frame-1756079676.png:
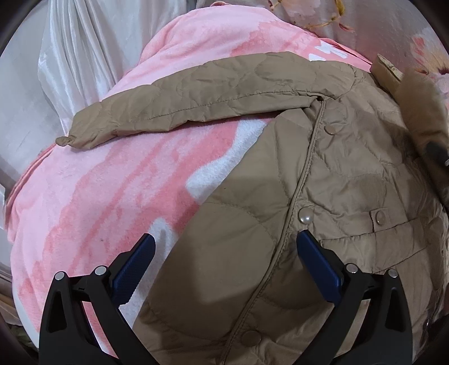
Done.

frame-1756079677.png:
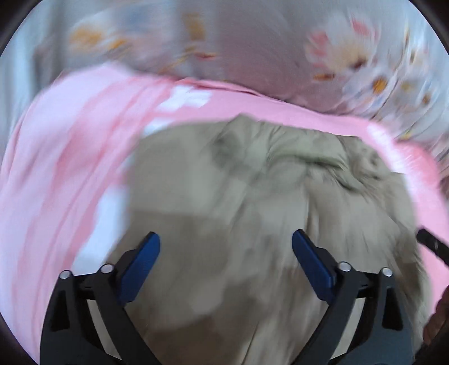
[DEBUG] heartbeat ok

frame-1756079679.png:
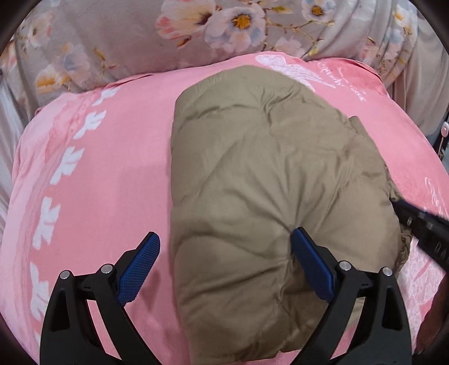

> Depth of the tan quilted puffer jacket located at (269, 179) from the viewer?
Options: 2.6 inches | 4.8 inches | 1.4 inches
4.8 inches
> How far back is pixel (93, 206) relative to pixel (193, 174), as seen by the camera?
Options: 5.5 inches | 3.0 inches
3.0 inches
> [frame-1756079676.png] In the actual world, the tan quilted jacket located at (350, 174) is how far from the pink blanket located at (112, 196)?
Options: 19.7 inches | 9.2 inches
9.2 inches
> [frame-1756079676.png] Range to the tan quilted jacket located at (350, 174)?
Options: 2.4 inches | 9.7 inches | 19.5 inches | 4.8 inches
4.8 inches
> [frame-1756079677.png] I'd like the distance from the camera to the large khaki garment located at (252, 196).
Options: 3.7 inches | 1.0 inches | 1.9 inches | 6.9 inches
6.9 inches
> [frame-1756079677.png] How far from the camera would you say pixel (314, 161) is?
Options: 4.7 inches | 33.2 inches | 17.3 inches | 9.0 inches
9.0 inches
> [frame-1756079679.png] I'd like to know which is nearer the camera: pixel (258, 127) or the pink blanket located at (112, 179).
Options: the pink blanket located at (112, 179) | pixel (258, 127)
pixel (258, 127)
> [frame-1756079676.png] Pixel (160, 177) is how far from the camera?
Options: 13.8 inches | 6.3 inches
6.3 inches
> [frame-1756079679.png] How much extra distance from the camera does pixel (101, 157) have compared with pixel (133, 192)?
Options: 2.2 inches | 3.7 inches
2.2 inches
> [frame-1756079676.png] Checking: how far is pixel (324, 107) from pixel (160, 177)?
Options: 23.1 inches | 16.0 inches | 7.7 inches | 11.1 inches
7.7 inches
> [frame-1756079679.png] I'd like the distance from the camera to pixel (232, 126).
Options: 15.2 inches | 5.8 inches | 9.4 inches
5.8 inches
